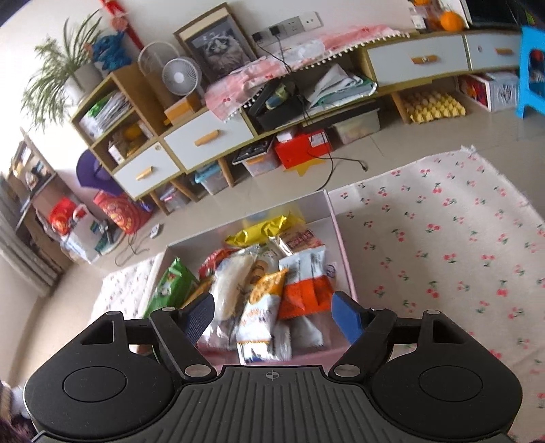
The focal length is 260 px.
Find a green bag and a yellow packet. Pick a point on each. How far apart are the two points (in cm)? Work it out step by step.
Green bag: at (176, 285), depth ≈ 28.9 cm
Yellow packet: at (258, 232), depth ≈ 29.3 cm
Gap across the image ≈ 11.8 cm
Depth gap = 29.3 - 28.9 = 0.4 cm
Distance = √(gap across the image² + depth gap²) = √(11.8² + 0.4²) = 11.8 cm
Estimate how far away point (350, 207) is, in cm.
32.6
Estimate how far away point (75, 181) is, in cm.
144.2
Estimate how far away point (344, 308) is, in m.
0.116
